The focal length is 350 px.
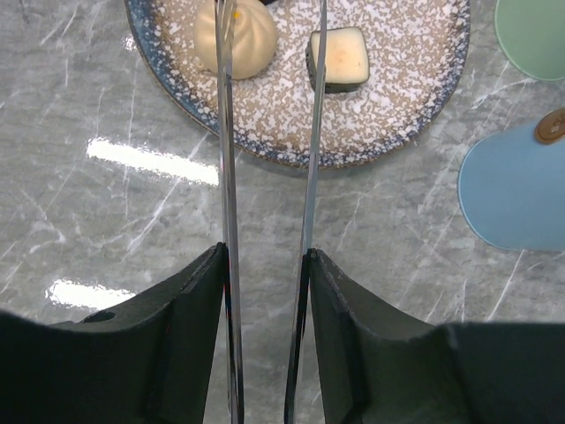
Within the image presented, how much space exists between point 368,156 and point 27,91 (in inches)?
9.87

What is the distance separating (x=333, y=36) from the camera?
253mm

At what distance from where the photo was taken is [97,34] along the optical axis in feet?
0.830

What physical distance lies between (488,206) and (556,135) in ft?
0.235

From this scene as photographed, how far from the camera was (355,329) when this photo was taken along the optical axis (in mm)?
65

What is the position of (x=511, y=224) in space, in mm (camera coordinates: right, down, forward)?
(176, 8, 262)

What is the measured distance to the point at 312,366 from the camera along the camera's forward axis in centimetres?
26.9

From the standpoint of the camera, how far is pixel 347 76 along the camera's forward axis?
25.4cm

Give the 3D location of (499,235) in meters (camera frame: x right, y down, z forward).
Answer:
(0.180, 0.017, 0.283)

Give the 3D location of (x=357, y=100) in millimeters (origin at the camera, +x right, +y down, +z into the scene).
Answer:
(61, -92, 279)

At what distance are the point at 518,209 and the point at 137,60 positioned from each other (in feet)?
0.991

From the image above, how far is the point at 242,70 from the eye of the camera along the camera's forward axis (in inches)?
9.33

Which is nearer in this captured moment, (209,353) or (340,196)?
(209,353)

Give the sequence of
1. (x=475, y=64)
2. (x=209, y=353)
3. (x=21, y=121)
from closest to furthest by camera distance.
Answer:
(x=209, y=353) → (x=21, y=121) → (x=475, y=64)

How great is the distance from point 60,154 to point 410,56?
285 millimetres

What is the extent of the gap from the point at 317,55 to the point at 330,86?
0.94 inches

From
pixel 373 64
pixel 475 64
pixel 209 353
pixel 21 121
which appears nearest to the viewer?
pixel 209 353

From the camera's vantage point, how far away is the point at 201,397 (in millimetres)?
108

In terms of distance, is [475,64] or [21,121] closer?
[21,121]

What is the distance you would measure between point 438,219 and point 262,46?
0.199 m

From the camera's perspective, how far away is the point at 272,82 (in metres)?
0.266

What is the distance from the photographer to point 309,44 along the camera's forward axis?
0.258 metres

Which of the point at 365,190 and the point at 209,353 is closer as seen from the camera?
the point at 209,353
